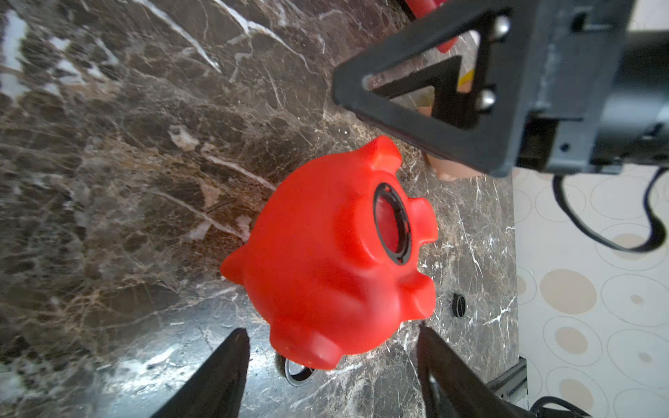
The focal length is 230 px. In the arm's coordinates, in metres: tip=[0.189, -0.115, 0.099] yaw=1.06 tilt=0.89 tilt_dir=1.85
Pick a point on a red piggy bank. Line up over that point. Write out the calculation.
Red piggy bank: pixel (324, 266)
Where the gripper would land: (314, 333)
Error right in the picture ≈ -0.002 m
Error up in the picture ≈ 0.029 m
Picture right, in the arm's axes = (cos(yaw), sin(yaw)) = (cos(1.06), sin(1.06)) = (0.489, 0.872)
Picture up, in the arm's axes = (-sin(yaw), cos(yaw)) = (-0.872, 0.489)
Move = error right × picture right + error up × picture up = -0.002 × (0.489, 0.872) + 0.029 × (-0.872, 0.489) = (-0.026, 0.012) m
Goal = tip + move = (0.189, -0.115) + (-0.026, 0.012) = (0.163, -0.103) m
Length of the move = √((-0.026)² + 0.012²) = 0.029 m
Lined up to begin with (within 0.02 m)? 0.029 ≥ 0.02, so no
